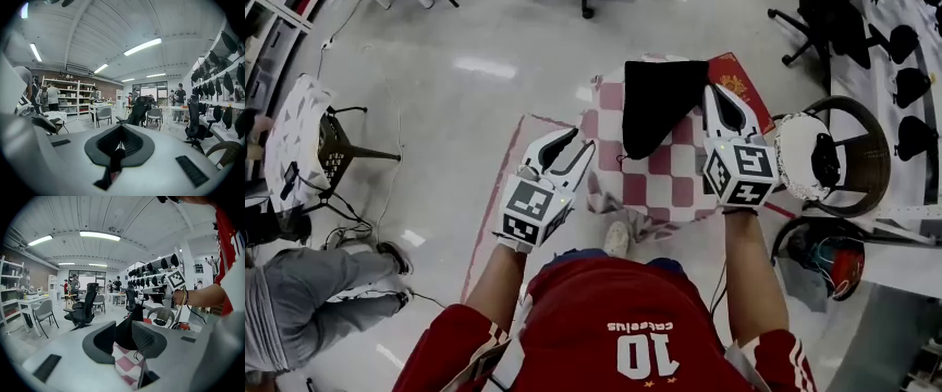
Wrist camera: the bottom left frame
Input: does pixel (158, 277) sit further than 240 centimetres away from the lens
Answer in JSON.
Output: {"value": false}
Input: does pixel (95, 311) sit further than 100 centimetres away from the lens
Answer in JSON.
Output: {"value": true}
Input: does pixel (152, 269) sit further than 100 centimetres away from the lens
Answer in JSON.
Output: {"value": true}
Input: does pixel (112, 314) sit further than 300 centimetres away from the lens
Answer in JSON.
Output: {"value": false}
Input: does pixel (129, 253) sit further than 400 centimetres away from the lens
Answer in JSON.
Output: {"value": false}
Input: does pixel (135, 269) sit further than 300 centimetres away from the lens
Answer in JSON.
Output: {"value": false}
